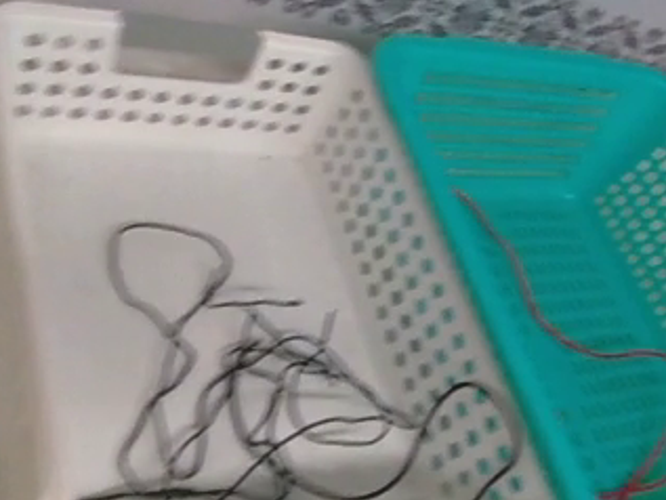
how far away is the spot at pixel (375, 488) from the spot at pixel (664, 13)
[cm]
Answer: Looks like 42.3 cm.
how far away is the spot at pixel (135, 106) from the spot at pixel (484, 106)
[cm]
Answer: Looks like 21.8 cm.
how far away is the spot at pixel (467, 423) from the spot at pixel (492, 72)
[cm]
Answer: Looks like 22.8 cm.
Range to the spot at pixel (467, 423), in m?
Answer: The depth is 0.400 m.
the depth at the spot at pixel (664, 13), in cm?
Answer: That's 62.2 cm.
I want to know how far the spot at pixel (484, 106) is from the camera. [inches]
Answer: About 21.0 in from the camera.
